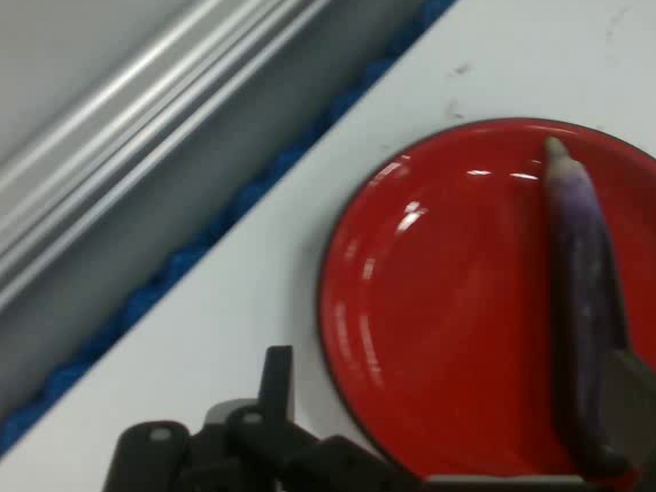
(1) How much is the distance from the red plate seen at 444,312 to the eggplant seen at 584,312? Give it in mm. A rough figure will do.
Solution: 79
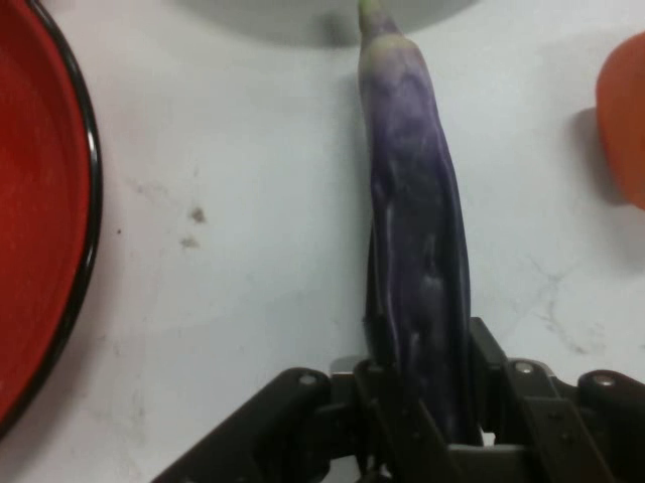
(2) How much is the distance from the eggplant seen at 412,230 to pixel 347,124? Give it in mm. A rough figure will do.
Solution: 93
